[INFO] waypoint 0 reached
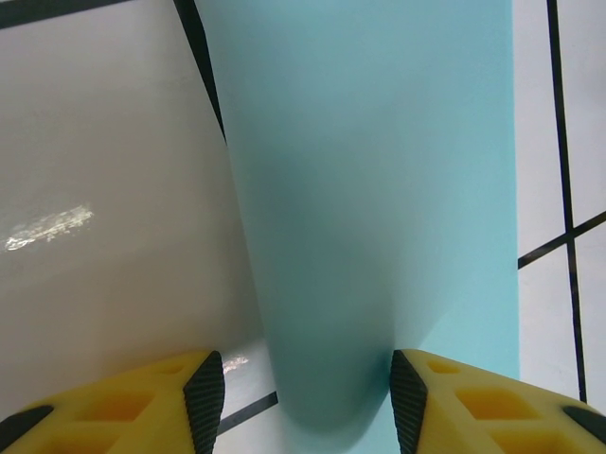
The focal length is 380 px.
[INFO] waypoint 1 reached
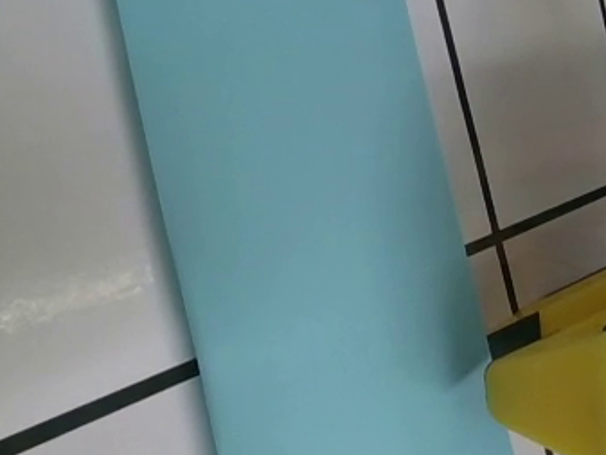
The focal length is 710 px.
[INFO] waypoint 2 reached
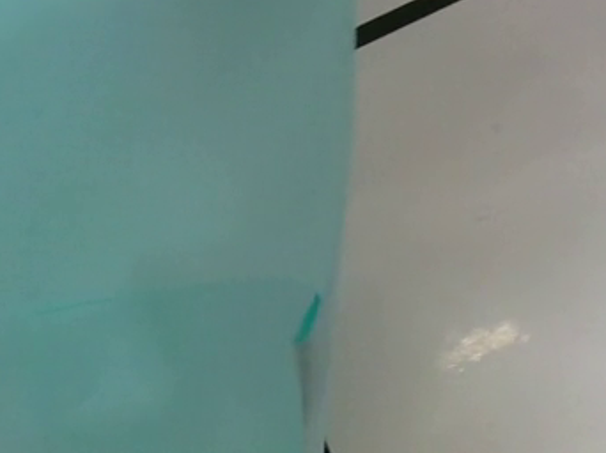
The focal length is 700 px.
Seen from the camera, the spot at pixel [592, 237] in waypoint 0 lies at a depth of 134 millimetres.
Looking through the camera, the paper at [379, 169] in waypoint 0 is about 97 millimetres away.
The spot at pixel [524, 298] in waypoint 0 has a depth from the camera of 128 millimetres.
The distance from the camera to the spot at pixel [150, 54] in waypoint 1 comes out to 164 millimetres.
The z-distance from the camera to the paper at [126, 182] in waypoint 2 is 127 millimetres.
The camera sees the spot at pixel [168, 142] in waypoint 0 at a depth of 79 millimetres.
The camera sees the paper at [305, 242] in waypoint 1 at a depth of 184 millimetres.
